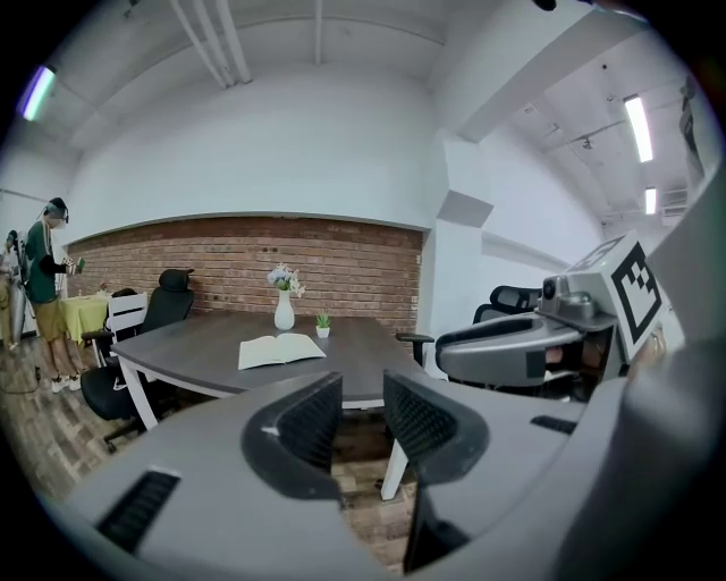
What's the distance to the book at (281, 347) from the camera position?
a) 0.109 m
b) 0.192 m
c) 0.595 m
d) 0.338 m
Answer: c
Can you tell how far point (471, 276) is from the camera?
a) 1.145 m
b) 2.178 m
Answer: a
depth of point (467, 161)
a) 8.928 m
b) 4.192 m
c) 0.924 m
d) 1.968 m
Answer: c
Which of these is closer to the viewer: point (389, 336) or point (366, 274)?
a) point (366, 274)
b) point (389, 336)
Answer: b
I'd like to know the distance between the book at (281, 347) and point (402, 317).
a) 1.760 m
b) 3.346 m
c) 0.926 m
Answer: c
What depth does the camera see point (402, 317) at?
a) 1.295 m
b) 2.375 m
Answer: a
